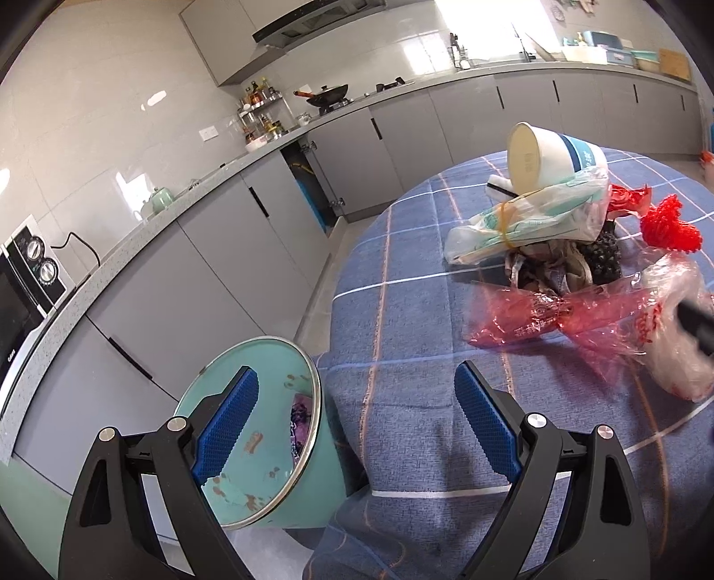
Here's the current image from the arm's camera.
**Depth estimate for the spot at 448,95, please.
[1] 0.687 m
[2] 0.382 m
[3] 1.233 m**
[3] 1.233 m

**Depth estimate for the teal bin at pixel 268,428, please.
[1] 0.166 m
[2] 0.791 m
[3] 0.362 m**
[3] 0.362 m

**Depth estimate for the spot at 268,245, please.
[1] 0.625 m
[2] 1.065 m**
[2] 1.065 m

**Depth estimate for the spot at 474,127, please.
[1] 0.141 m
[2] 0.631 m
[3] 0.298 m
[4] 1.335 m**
[4] 1.335 m

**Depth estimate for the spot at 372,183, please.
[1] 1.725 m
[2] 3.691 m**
[1] 1.725 m

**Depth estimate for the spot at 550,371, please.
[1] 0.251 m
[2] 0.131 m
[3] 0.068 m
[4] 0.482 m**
[2] 0.131 m

